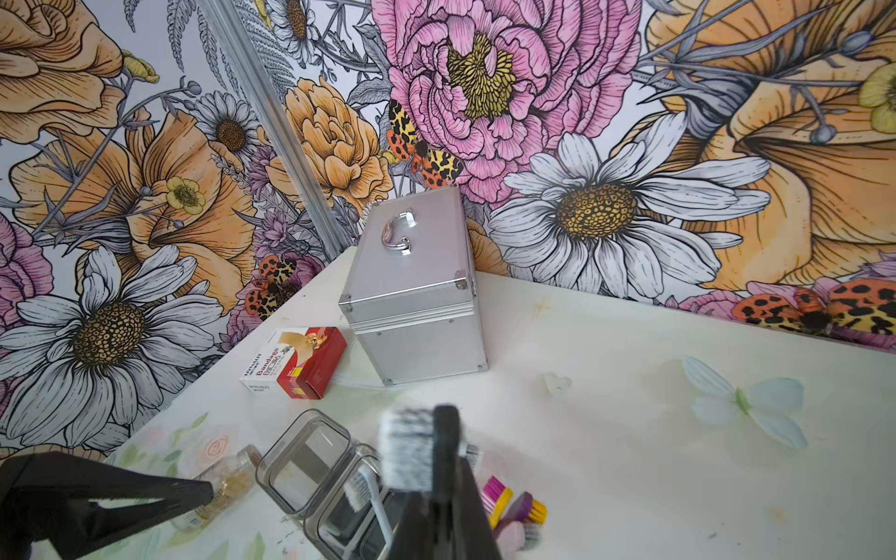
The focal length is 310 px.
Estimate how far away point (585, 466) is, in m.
0.335
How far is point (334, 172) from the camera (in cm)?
69.2
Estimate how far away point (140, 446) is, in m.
0.505
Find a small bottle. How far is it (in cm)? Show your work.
Pixel: (231, 473)
Endpoints: (203, 472), (230, 505)
Span in the image = sqrt((230 - 203)^2 + (505 - 472)^2) = 43 px
Physical span ≈ 5.2 cm
Distance from the camera = focal length * physical span / span in the image = 310 * 5.2 / 43 = 37.5 cm
